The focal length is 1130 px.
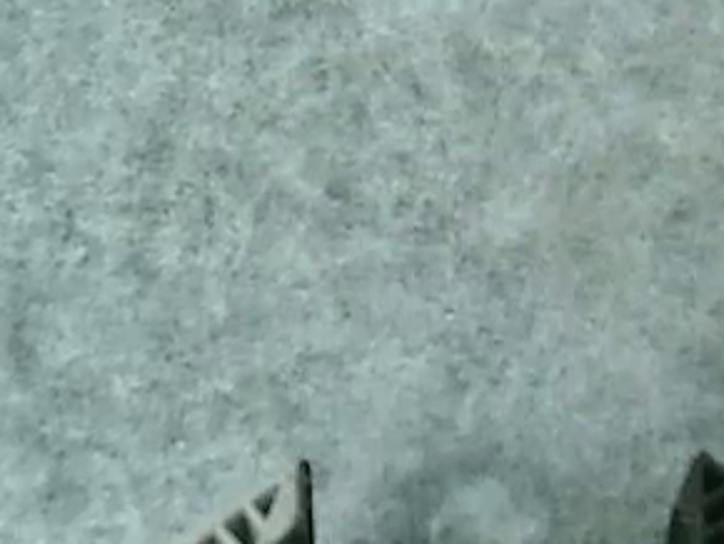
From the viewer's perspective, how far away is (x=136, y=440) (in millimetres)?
140

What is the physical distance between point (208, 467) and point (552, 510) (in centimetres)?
4.2

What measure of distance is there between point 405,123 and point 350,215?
14 mm

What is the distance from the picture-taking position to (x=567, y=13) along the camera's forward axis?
147 millimetres

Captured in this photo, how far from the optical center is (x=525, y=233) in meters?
0.141

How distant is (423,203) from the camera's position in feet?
0.470

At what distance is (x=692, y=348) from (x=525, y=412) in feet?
0.072

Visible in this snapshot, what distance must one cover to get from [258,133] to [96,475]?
4.7cm

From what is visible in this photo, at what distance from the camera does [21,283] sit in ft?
0.477

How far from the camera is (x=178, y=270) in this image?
0.144m

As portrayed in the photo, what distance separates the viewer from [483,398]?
0.137 m

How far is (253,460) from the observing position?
0.138m

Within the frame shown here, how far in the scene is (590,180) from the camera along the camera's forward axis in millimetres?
142

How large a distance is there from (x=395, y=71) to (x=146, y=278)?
1.62 inches

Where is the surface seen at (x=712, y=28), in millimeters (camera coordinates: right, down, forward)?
(44, -31, 145)

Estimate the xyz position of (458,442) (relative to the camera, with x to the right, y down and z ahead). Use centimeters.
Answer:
(1.2, 2.1, 13.7)

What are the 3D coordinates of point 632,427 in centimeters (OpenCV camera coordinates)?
(3.3, 1.9, 13.5)
